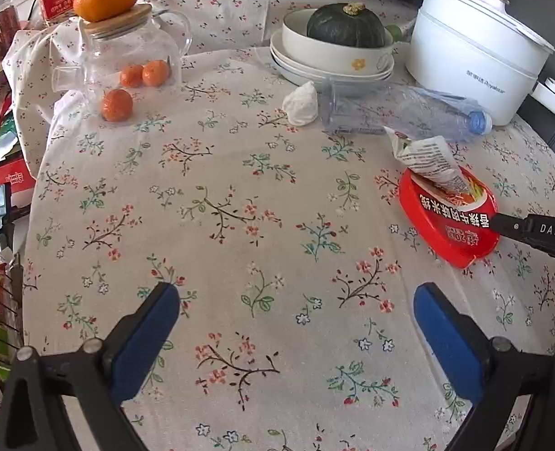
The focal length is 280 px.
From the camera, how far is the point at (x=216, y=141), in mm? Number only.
270
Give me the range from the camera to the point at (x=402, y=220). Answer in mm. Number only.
229
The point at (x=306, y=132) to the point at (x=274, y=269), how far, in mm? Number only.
156
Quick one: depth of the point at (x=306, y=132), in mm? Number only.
283
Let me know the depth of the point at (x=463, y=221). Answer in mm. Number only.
213
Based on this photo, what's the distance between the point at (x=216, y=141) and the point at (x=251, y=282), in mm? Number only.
151
